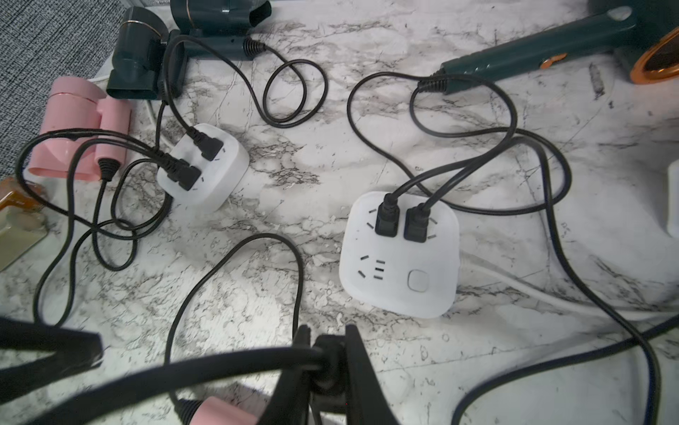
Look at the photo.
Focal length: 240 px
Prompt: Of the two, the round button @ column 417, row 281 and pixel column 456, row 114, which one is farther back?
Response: pixel column 456, row 114

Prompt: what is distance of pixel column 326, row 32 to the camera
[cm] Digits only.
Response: 38.3

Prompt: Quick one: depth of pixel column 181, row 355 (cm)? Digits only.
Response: 25.0

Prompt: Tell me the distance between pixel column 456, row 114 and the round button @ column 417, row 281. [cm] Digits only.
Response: 19.4

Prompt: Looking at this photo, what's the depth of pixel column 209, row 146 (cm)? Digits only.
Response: 29.2

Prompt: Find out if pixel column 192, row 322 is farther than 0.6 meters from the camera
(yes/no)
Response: No

